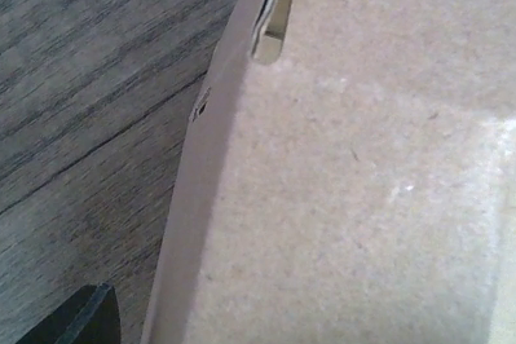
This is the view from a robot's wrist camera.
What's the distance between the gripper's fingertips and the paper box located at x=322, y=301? The paper box located at x=322, y=301 sits 0.050 m from the gripper's fingertips.
